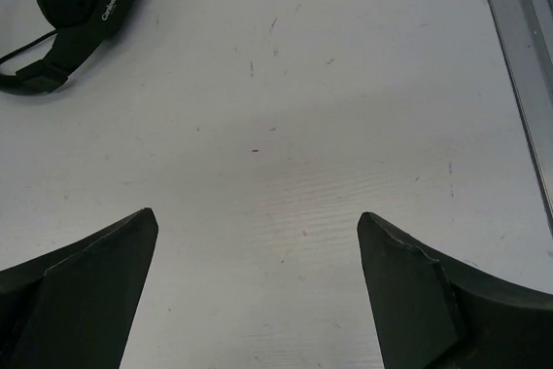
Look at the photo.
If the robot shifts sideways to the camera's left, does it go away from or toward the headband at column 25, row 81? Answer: toward
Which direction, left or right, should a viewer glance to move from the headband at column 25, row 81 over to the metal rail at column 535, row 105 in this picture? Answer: right
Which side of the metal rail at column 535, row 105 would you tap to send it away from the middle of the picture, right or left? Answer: left
